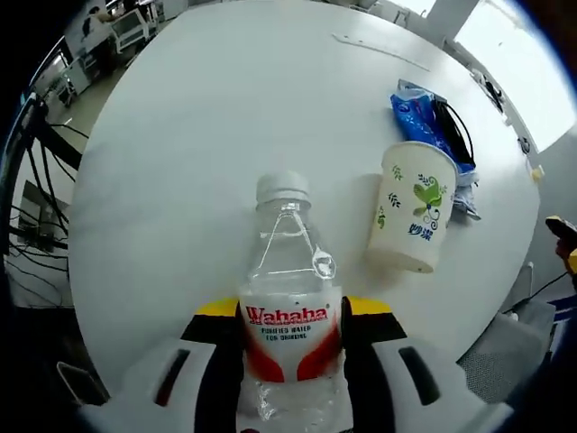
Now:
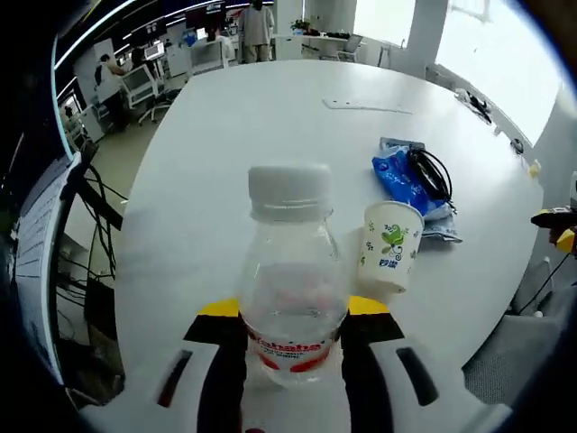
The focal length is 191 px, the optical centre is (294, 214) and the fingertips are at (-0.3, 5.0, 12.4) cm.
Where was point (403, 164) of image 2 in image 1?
[426, 112]
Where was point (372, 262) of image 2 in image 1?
[397, 225]
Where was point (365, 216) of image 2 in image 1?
[384, 159]
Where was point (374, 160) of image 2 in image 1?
[393, 98]
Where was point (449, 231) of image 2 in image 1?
[469, 203]
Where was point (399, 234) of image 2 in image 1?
[437, 191]
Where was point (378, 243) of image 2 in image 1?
[407, 198]
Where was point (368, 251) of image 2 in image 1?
[391, 207]
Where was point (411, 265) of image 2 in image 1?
[444, 238]
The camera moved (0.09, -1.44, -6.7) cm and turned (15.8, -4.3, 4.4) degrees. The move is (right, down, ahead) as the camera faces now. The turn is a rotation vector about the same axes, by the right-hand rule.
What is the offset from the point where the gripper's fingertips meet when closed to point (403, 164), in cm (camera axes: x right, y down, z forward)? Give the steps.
Same point in image 1: (426, 112)
Lens distortion: too large to triangulate
Estimated depth ≈ 25.2 cm
Right of the camera ≈ 16.9 cm
Down from the camera ≈ -7.8 cm
From the fingertips = (right, down, depth) - fingertips = (16.9, -7.8, 25.2) - (-0.3, 5.0, 12.4) = (17.2, -12.8, 12.8) cm
Would the fingertips close on that exact spot? no
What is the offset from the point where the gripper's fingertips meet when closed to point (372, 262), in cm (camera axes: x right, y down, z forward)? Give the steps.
Same point in image 1: (397, 225)
Lens distortion: small
With the camera's turn undone = (397, 225) rotated by (-15.8, 4.3, -4.4) degrees = (425, 272)
Disparity in x = 425 - 372 = 53 px
Pixels from centre = 425 - 294 = 131 px
Depth = (focal length * move right - pixels from centre * move ahead) / disparity = (191 * 0.09 - 131 * (-6.7)) / 53 = (17.19 - (-877.7)) / 53 = 894.89 / 53 = 16.9 cm
Right of the camera ≈ 7.6 cm
Down from the camera ≈ 4.6 cm
From the fingertips = (right, down, depth) - fingertips = (7.6, 4.6, 16.9) - (-0.3, 5.0, 12.4) = (7.9, -0.4, 4.5) cm
Would the fingertips close on that exact spot? no
